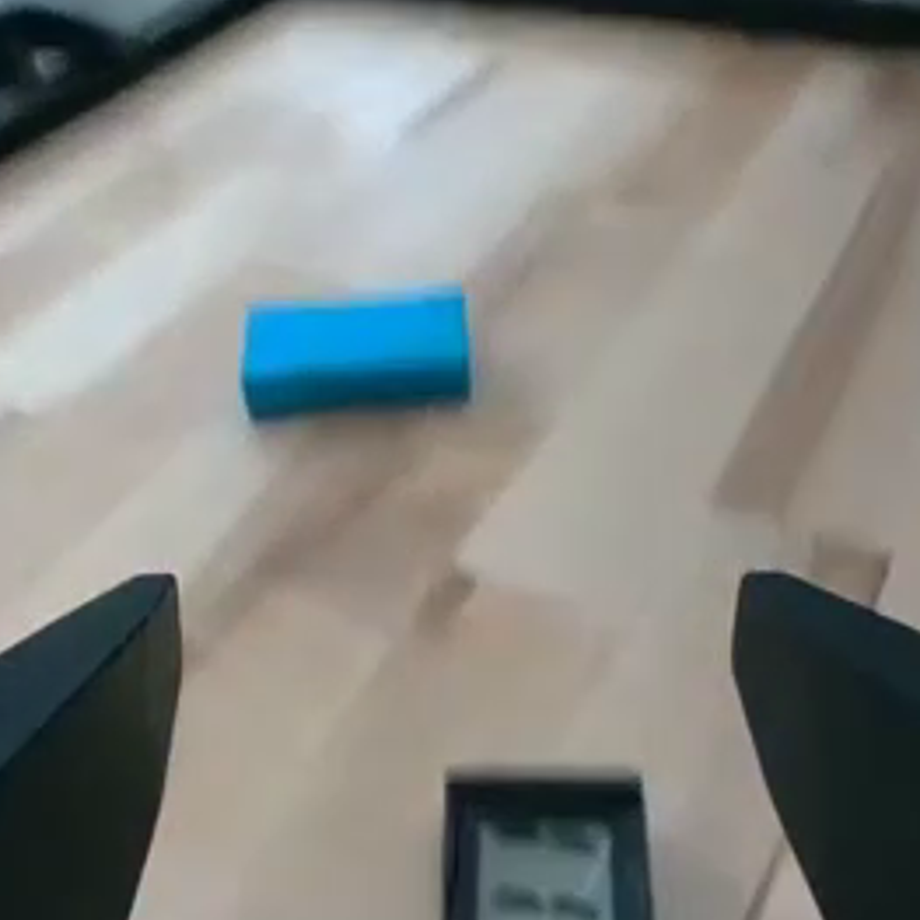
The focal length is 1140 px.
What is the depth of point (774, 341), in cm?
31.2
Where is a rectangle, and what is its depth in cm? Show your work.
Position in the image: (550, 904)
Opposite edges: (442, 904), (648, 904)
Size in the image = 648 - 442 = 206 px
True size ≈ 3.4 cm
Depth = focal length × true size / size in the image = 1140 × 3.4 / 206 = 18.8 cm
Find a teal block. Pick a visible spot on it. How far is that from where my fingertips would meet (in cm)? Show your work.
Where the fingertips would meet: at (465, 615), depth ≈ 11.0 cm
Teal block: at (358, 355), depth ≈ 30.6 cm
Ahead = object depth - fingertip depth = 30.6 - 11.0 = 19.6 cm
Right of the fingertips ≈ -1.0 cm
Down from the fingertips ≈ -3.6 cm
Distance = √(ahead² + right² + down²) = √(19.6² + (-1.0)² + (-3.6)²) = 20.0 cm
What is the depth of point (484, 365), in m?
0.32
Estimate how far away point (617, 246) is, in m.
0.36
